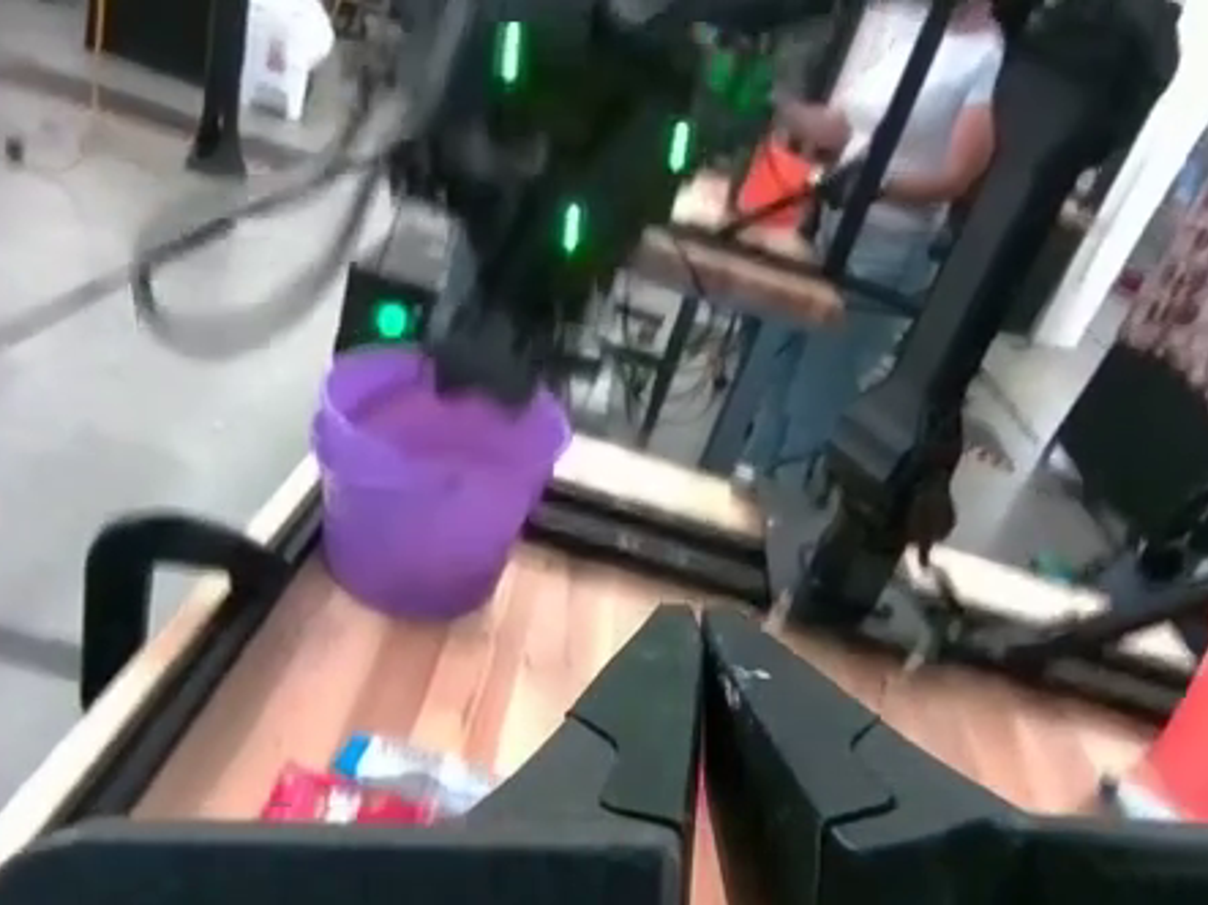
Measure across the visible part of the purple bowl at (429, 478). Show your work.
Actual span ≈ 11.8 cm
Edge pixels: (318, 456), (524, 519)
Apparent span = √((524 − 318)² + (519 − 456)²) = 215 px
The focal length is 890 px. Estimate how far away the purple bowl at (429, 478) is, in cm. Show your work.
Depth = focal length × actual span ÷ apparent span = 890 × 11.8 ÷ 215 = 48.8 cm
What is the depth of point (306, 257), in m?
3.45
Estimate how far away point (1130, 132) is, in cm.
46.9
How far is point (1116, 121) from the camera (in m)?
0.46
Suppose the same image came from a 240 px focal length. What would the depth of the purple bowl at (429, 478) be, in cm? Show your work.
Depth = focal length × actual span ÷ apparent span = 240 × 11.8 ÷ 215 = 13.2 cm
